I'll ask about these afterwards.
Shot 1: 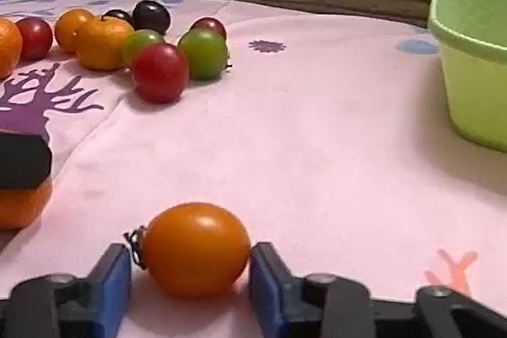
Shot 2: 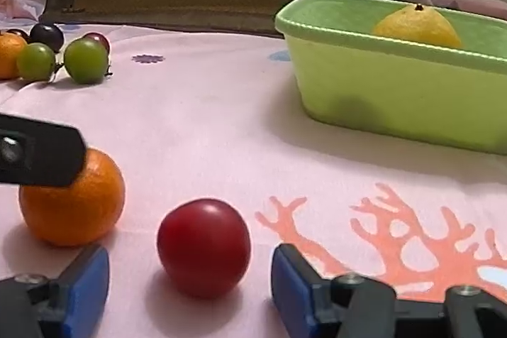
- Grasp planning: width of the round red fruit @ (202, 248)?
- 2.8 cm
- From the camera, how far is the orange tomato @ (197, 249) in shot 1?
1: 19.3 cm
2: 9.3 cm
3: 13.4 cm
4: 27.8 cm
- 3: 13.4 cm
